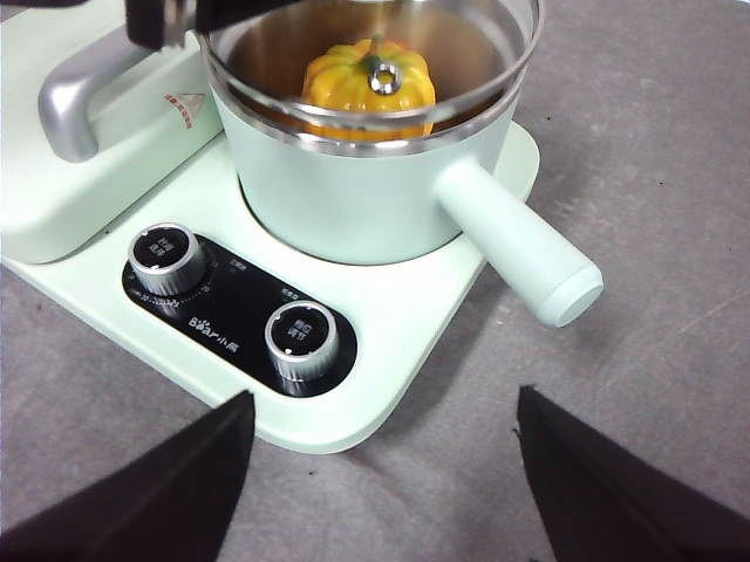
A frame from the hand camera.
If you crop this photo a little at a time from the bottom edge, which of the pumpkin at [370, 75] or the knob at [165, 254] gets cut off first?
the knob
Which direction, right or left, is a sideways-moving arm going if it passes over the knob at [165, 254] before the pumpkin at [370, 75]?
right
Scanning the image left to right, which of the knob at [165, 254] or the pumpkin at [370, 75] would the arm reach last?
the pumpkin
